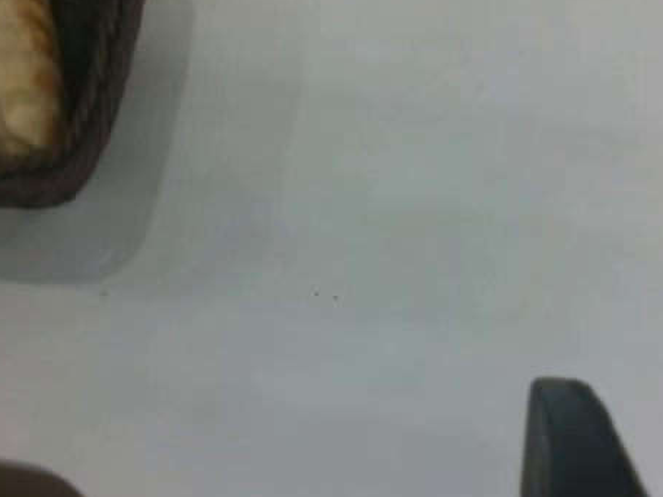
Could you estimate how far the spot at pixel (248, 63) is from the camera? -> Around 50.3 cm
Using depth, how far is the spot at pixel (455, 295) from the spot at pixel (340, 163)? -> Around 9.5 cm
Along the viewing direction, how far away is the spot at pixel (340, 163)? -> Around 47.8 cm
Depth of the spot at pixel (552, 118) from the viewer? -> Around 49.8 cm
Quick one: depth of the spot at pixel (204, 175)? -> Around 47.1 cm
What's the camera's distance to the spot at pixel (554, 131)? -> Around 49.5 cm
